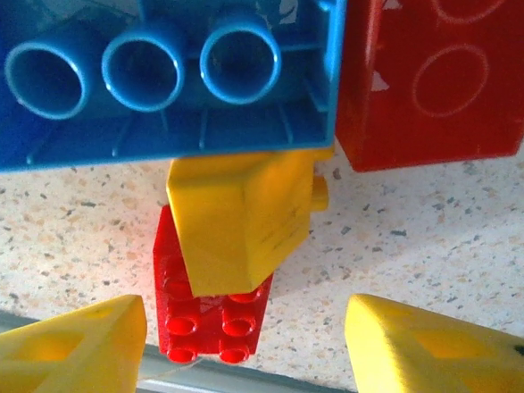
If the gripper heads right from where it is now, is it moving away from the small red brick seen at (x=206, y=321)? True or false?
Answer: true
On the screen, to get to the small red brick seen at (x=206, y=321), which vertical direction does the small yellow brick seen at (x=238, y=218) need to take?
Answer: down
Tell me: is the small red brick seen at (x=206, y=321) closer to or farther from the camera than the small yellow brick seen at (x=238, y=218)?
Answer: farther
